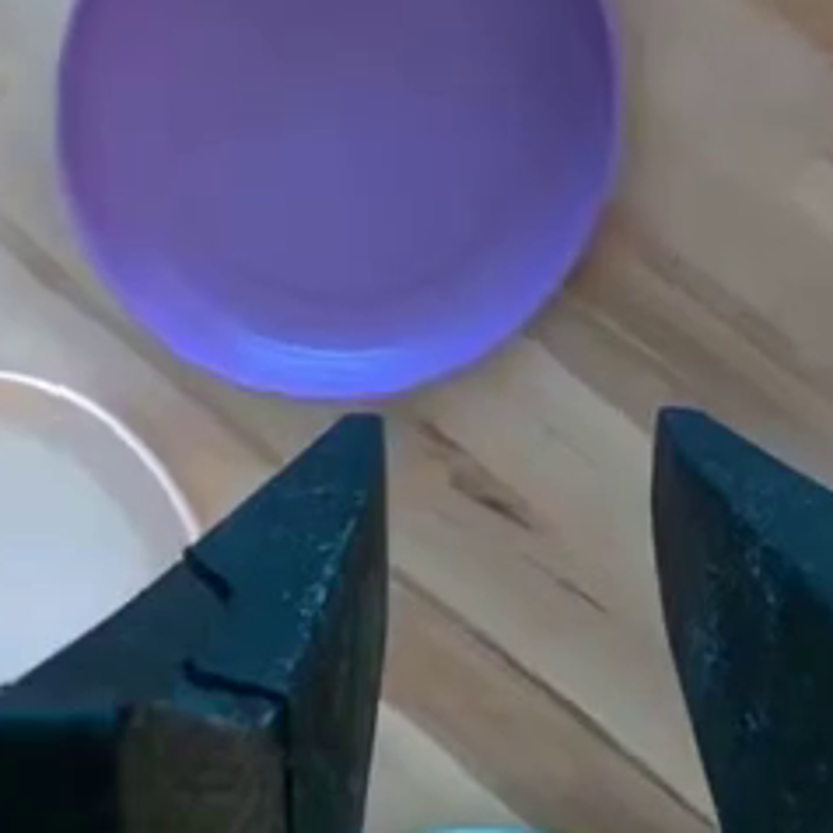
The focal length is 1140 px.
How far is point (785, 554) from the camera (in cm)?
7.4
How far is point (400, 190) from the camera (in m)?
0.40
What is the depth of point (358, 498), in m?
0.08
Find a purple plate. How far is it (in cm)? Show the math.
Location: (344, 61)
Edge pixels: (61, 106), (617, 106)
Size in the image = 617 - 61 = 556 px
Actual size: about 19.6 cm
Distance from the camera = focal length * actual size / size in the image = 1140 * 19.6 / 556 = 40.2 cm
